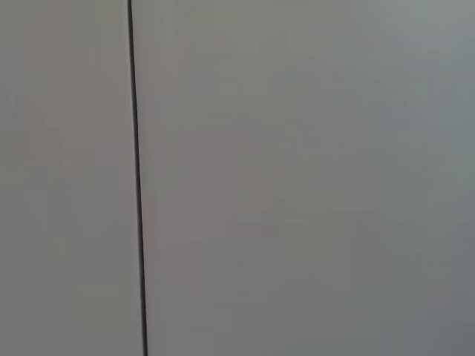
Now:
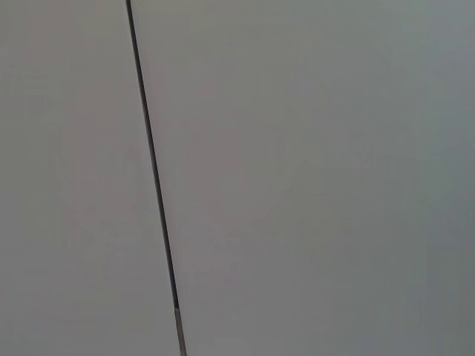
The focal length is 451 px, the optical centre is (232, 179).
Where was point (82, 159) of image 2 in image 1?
[69, 265]
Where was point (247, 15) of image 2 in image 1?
[247, 137]
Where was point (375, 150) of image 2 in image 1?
[366, 280]
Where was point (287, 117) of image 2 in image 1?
[279, 238]
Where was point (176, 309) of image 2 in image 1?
out of view
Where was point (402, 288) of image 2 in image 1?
out of view
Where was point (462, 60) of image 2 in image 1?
[455, 196]
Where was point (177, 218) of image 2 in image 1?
[158, 336]
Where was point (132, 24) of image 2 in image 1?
[137, 136]
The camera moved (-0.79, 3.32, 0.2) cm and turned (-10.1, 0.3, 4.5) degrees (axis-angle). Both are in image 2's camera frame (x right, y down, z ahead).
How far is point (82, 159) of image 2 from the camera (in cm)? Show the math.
Same point in image 1: (69, 265)
Lens distortion: small
With the camera's turn undone = (69, 265) rotated by (10.1, -0.3, -4.5) degrees = (74, 197)
Shift in y = 197 − 159 = 38 px
Pixels from centre = 197 − 179 = 18 px
Depth = (focal length × move down − pixels from centre × move ahead) / shift = (451 × 3.32 − 18 × 0.2) / 38 = (1497.32 − 3.6) / 38 = 1493.72 / 38 = 39.3 cm
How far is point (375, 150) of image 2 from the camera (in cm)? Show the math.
Same point in image 1: (366, 280)
Lens distortion: small
With the camera's turn undone = (366, 280) rotated by (10.1, -0.3, -4.5) degrees = (365, 188)
Shift in y = 188 − 150 = 38 px
Pixels from centre = 188 − 179 = 9 px
Depth = (focal length × move down − pixels from centre × move ahead) / shift = (451 × 3.32 − 9 × 0.2) / 38 = (1497.32 − 1.8) / 38 = 1495.52 / 38 = 39.4 cm
